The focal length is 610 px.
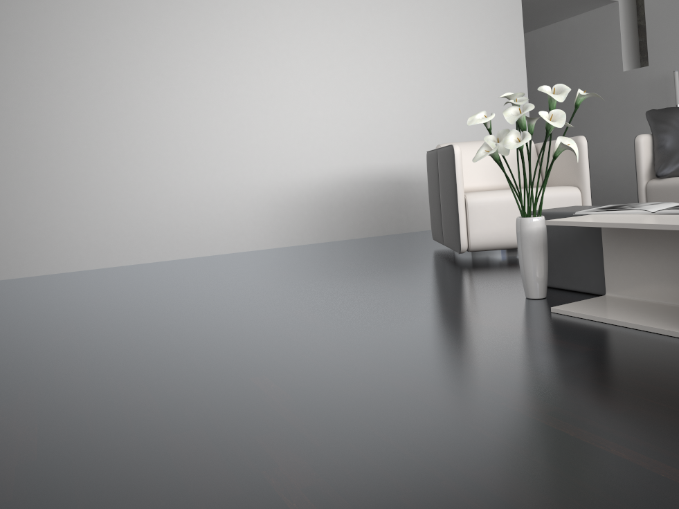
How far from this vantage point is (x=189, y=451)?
48.2 inches

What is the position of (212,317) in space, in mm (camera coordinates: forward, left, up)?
(2436, 496, -242)

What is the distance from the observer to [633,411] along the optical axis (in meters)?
1.26

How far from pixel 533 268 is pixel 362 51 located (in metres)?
3.33

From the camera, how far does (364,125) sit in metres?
5.14

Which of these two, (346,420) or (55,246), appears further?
(55,246)

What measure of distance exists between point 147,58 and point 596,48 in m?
5.07

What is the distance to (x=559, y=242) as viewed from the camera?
245 cm

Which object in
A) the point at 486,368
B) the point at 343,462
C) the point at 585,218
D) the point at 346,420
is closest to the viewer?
the point at 343,462

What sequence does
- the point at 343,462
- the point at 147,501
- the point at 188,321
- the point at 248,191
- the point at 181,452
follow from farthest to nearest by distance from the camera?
the point at 248,191, the point at 188,321, the point at 181,452, the point at 343,462, the point at 147,501

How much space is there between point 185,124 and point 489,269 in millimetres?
2572

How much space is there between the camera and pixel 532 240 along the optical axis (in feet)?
7.54

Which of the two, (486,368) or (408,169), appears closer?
(486,368)

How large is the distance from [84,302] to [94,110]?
181cm

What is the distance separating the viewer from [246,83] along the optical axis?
4654 millimetres

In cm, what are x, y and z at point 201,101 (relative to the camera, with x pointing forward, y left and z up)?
(451, 105, 116)

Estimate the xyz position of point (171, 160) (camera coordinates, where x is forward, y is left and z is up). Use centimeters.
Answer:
(446, 124, 69)

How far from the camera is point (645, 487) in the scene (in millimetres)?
980

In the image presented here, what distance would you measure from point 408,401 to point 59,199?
352cm

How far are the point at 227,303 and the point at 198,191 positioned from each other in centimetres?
207

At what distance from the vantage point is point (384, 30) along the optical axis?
515 cm

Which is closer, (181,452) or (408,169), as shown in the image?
(181,452)

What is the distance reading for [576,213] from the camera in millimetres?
2237
